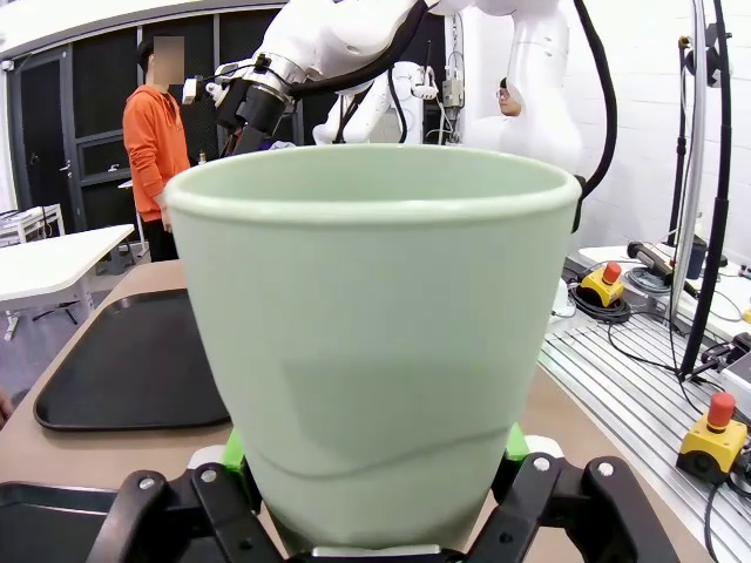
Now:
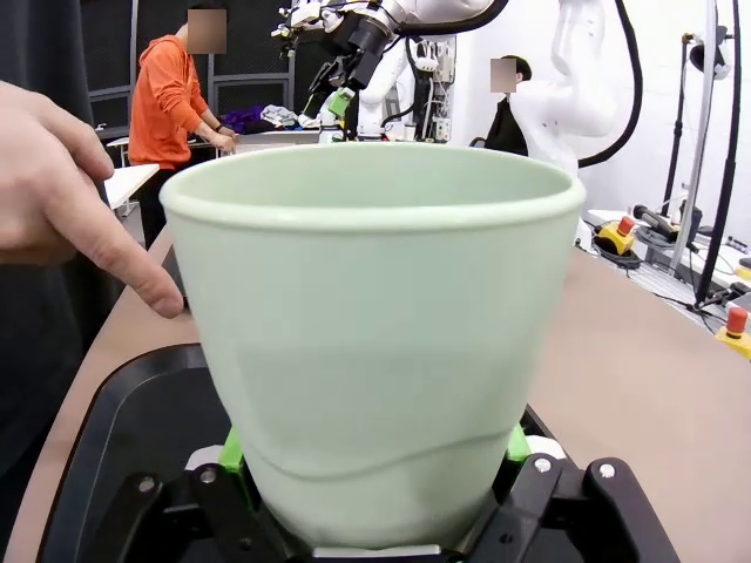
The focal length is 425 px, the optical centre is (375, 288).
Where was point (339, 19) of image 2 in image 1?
[224, 90]
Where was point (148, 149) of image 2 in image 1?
[137, 201]
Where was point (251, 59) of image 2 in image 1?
hidden
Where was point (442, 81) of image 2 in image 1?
[453, 105]
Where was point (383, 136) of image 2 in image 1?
hidden
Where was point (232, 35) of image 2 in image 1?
hidden
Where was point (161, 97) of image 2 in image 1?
[144, 150]
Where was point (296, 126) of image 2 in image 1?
hidden
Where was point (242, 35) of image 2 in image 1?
hidden
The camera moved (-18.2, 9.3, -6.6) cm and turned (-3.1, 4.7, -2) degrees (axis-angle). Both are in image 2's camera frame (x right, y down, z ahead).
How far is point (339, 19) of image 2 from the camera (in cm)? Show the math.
In image 1: (224, 90)
Lens distortion: too large to triangulate
Estimated depth ≈ 54.6 cm
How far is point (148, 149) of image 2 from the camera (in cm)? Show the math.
In image 1: (137, 201)
Lens distortion: too large to triangulate
Estimated depth ≈ 162.8 cm
